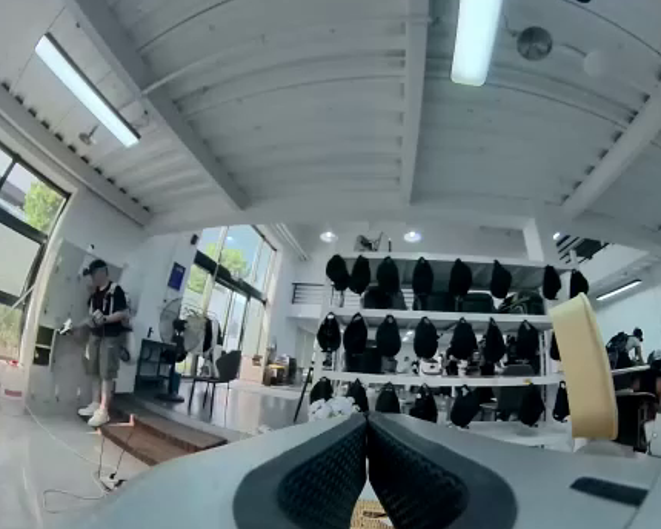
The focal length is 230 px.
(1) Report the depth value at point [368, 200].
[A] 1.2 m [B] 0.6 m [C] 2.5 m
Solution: C
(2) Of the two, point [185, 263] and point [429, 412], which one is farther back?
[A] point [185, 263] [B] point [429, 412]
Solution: A
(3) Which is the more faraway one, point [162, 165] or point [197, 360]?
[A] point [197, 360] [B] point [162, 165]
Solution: A
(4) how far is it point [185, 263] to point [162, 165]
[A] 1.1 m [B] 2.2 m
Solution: B
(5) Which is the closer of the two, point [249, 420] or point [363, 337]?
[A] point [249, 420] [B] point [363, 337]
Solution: B
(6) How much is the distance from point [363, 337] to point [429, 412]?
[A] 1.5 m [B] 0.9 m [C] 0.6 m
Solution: C
